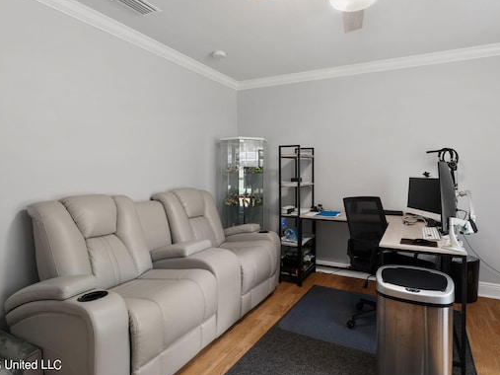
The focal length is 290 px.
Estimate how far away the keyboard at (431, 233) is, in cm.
241.0
